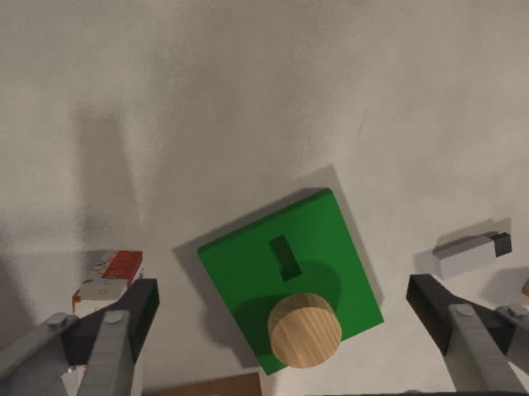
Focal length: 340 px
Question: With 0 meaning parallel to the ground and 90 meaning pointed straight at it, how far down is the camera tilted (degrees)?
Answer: 72

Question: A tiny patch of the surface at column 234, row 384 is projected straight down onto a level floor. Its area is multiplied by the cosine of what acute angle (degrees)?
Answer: 90

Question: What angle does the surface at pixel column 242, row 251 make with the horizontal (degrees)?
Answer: 0

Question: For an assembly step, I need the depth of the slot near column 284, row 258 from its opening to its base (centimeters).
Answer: 0.6

